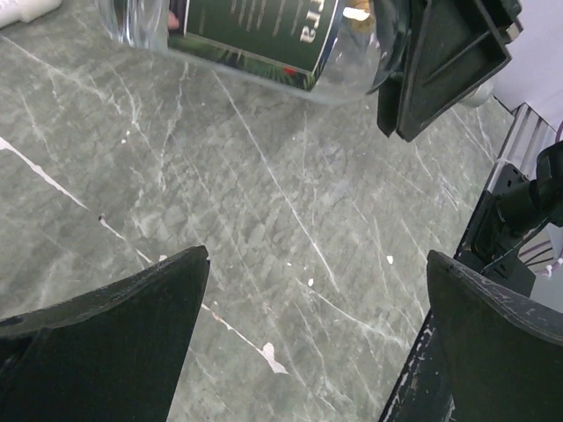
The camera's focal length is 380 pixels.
How far forward until the jaws are level with the bottle at pixel (x=315, y=47)?
(A) 10.5 centimeters (B) 21.9 centimeters (C) 45.8 centimeters

(A)

How far left/right must the TCP travel to sit in line with the bottle at pixel (x=315, y=47)? Give it in centimeters.

0.3 centimeters left

